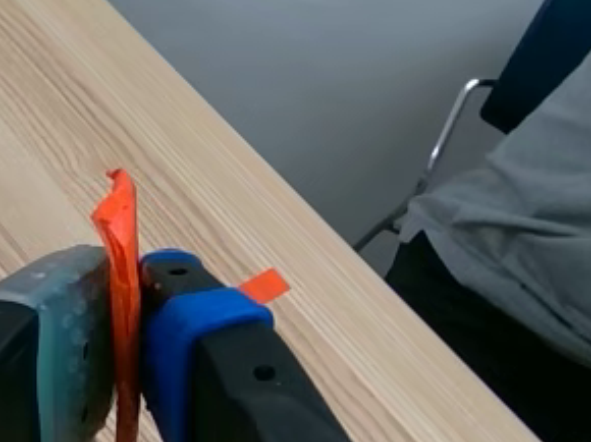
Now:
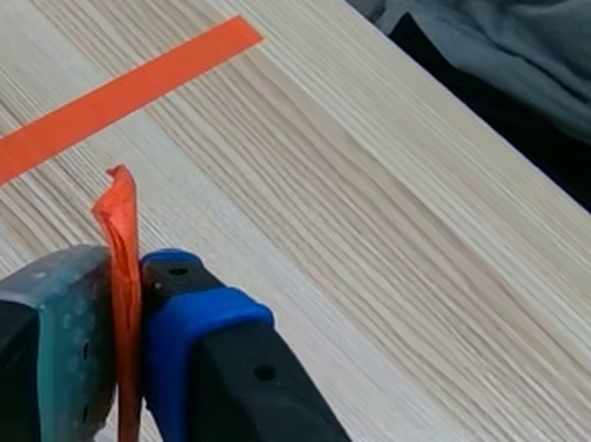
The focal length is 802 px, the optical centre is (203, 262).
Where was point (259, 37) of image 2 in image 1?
[288, 287]
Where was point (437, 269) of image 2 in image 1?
out of view
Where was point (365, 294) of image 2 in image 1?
out of view
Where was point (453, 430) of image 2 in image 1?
out of view
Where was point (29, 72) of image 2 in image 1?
hidden
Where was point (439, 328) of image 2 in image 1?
out of view
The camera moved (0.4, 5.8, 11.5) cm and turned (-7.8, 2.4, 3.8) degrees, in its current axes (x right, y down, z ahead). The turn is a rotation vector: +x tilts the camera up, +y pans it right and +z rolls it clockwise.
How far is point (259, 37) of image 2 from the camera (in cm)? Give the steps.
In image 1: (288, 287)
Lens distortion: small
Without the rotation = (288, 287) rotated by (7.8, -2.4, -3.8) degrees = (252, 173)
Shift in y = 173 - 37 = 136 px
Pixels from centre = 173 - 262 = -89 px
Depth = (focal length × move down - pixels from centre × move ahead) / shift = (802 × 5.8 - (-89) × 11.5) / 136 = (4651.6 - (-1023.5)) / 136 = 5675.1 / 136 = 41.7 cm
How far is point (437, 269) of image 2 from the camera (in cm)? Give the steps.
In image 1: out of view, so can't triangulate
Depth ≈ 36.3 cm
